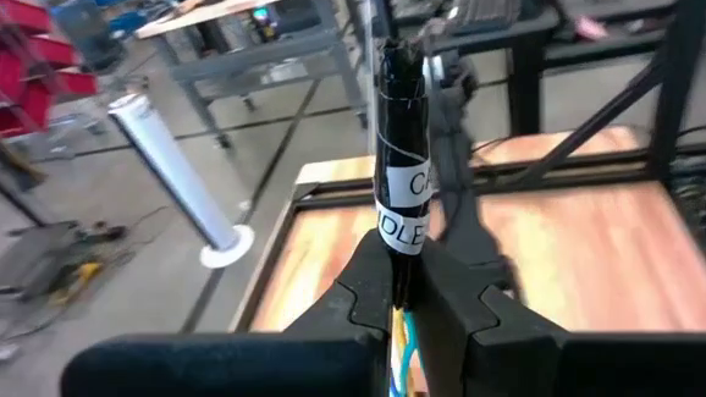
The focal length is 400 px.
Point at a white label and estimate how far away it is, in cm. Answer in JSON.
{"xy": [401, 230], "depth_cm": 8.7}
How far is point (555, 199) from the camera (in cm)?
74.5
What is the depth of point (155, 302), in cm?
209.0
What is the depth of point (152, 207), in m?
2.84
